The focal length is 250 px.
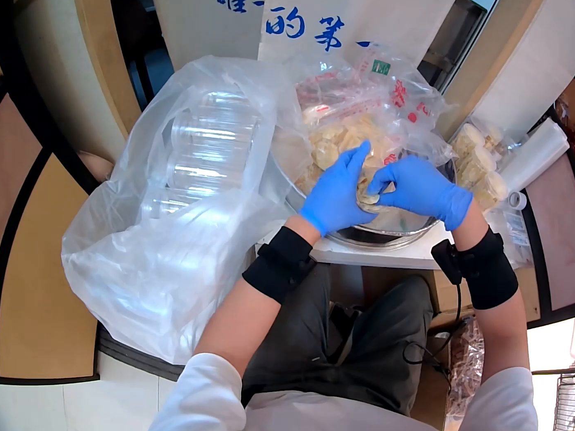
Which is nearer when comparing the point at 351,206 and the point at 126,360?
the point at 351,206

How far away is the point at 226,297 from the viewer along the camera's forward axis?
33.2cm

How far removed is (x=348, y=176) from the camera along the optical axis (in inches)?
14.21

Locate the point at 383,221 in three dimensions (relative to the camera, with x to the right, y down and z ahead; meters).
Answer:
(0.206, 0.012, 0.516)

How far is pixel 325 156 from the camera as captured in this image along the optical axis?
53.9 centimetres

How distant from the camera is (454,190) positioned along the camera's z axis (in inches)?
10.62

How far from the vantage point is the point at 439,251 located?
32.4 cm

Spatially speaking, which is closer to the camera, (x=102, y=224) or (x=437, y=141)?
(x=102, y=224)

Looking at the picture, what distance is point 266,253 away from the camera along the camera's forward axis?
358 millimetres

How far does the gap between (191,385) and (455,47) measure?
102.4cm

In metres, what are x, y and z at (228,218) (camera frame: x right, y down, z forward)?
(-0.073, 0.004, 0.309)

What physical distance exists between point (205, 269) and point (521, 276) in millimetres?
782

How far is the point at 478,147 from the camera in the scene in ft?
1.511

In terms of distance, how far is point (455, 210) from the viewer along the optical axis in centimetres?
25.8

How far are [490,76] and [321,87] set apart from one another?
46.8 cm

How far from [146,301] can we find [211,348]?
0.346 ft

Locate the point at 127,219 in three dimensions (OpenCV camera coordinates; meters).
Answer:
(-0.284, 0.006, 0.382)

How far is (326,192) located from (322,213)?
0.031m

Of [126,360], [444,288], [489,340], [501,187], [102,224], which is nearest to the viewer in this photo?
[489,340]

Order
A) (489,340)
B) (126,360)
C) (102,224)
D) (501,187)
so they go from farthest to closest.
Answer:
(126,360)
(501,187)
(102,224)
(489,340)

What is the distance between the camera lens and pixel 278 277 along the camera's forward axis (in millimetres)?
337

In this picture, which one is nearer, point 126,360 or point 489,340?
point 489,340

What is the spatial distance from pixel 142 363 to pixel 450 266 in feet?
3.452
